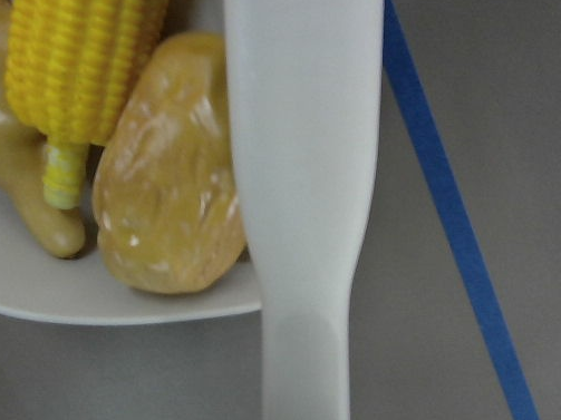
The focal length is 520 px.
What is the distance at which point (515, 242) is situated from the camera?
0.661 ft

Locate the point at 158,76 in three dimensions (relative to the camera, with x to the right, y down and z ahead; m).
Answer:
(-0.039, -0.043, 0.164)

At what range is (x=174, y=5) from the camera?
0.192 m

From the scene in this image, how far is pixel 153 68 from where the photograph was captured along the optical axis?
0.547 ft

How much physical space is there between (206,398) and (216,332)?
3.9cm

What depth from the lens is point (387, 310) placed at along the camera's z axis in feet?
0.724

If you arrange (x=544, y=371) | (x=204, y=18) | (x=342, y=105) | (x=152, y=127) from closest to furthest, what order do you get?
(x=342, y=105) < (x=152, y=127) < (x=204, y=18) < (x=544, y=371)

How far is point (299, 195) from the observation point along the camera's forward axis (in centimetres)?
11.7

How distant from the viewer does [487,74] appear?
0.184 metres

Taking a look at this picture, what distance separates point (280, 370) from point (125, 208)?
0.080 meters

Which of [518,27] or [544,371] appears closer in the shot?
[518,27]

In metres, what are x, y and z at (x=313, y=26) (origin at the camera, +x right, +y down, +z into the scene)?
(0.007, -0.039, 0.109)

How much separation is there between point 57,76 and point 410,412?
0.201 meters

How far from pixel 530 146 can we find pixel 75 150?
16.6cm

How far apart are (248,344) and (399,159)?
109 mm

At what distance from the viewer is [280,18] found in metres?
0.109

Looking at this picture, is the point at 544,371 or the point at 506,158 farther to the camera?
the point at 544,371

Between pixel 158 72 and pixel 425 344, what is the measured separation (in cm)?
15.4

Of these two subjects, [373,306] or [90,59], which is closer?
[90,59]

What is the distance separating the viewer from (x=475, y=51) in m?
0.182

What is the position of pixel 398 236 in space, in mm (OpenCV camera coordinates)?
(47, 11, 209)

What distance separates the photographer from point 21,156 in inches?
7.68

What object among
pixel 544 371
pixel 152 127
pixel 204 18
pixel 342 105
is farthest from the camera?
pixel 544 371
